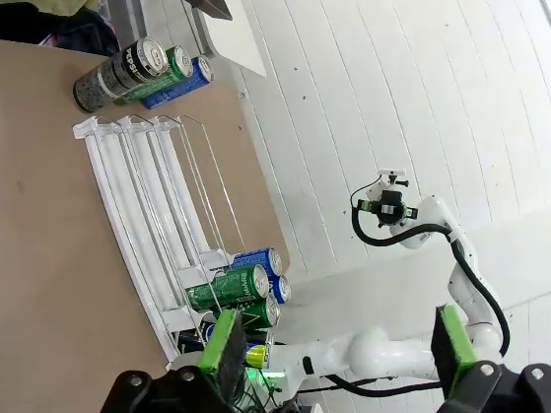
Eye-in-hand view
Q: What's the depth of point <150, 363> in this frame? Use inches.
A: That's 17.8 inches.
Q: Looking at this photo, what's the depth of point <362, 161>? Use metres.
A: I'd estimate 1.923 metres.
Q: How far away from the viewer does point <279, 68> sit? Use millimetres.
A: That's 1915 millimetres.
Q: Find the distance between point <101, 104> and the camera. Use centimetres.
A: Close to 44.5 centimetres.
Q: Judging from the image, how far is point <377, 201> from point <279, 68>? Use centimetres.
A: Looks like 131.1 centimetres.
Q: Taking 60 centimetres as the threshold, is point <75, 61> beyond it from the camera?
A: no
